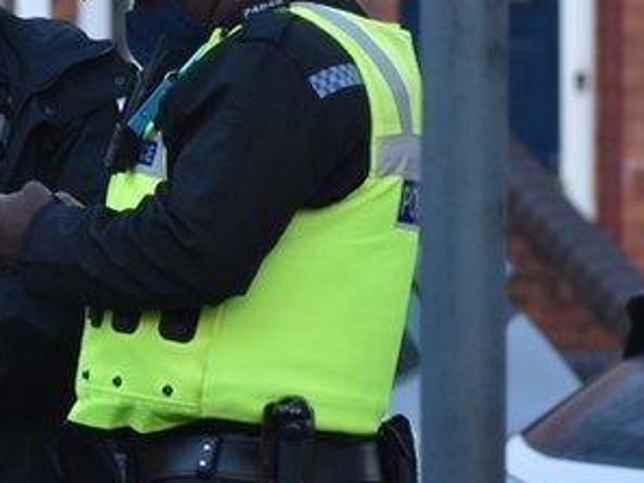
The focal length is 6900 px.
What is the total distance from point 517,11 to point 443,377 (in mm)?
24337

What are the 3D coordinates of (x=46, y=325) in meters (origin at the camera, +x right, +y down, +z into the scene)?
(-0.36, 0.11, 9.05)

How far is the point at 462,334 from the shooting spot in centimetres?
822

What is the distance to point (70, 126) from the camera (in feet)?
31.3

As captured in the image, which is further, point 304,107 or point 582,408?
point 582,408

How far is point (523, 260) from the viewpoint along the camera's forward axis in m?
29.8

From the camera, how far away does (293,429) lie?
28.1 ft

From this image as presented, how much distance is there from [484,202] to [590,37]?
959 inches

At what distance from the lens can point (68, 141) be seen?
956 centimetres

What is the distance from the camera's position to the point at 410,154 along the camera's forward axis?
8901 mm

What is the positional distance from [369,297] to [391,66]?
13.8 inches

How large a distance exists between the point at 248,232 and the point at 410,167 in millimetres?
462

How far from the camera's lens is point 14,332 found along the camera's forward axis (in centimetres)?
900

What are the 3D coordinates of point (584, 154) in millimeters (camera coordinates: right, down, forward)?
(1233, -408, 32506)

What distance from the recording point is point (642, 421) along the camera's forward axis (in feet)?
46.8

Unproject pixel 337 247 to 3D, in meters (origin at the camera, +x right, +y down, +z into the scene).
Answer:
(0.02, 0.01, 8.74)

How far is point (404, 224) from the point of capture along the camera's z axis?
29.2ft

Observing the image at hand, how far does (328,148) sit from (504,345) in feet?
1.74

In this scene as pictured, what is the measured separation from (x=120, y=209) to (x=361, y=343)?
0.42 metres
